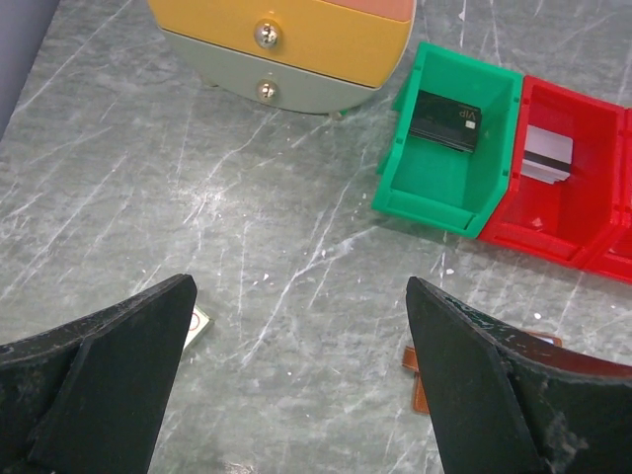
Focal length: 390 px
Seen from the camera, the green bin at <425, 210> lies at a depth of 40.7 cm.
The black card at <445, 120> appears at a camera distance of 45.9 cm.
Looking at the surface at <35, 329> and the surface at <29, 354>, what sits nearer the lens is the surface at <29, 354>.
